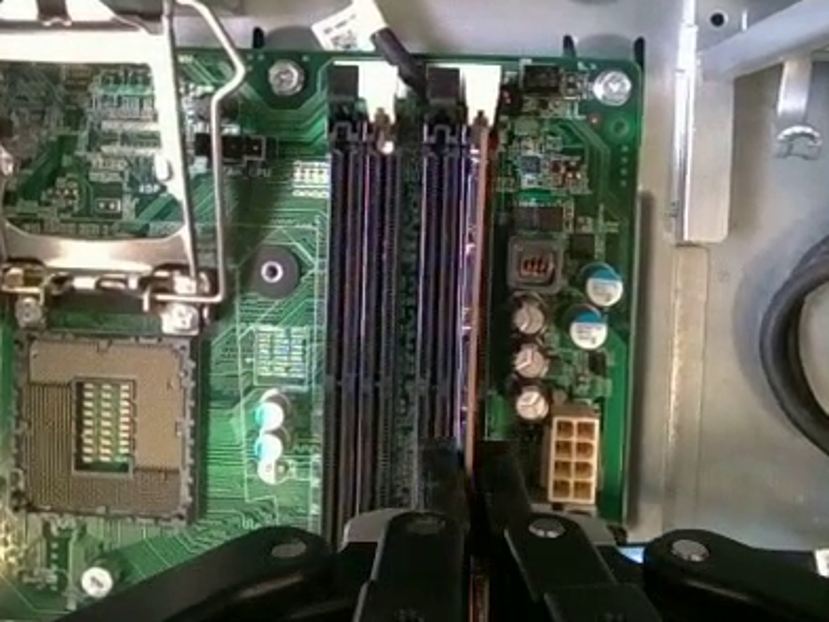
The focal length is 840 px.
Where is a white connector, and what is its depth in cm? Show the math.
Pixel: (572, 456)
Edge pixels: (546, 457), (598, 460)
Size in the image = √((598 - 546)² + (460 - 457)²) = 52 px
Real size ≈ 1.1 cm
Depth = focal length · real size / size in the image = 840 · 1.1 / 52 = 17.8 cm
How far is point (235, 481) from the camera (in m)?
0.191
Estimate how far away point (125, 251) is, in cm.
18.3
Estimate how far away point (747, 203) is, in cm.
19.8
